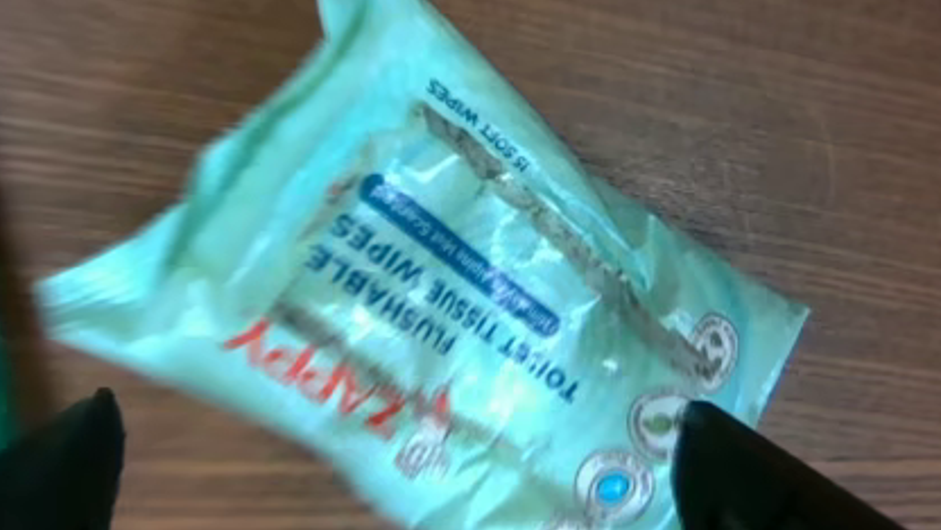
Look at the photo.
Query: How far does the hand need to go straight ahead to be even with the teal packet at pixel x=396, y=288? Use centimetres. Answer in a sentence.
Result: The teal packet at pixel x=396, y=288 is 2.6 cm ahead.
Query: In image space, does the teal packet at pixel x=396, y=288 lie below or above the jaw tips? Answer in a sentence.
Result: The teal packet at pixel x=396, y=288 appears above the jaw tips in the picture.
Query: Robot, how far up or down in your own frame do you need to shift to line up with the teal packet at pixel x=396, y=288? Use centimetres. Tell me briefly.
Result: Estimate: 0.5 cm up.
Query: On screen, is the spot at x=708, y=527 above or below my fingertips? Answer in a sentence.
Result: The spot at x=708, y=527 appears below the fingertips in the picture.
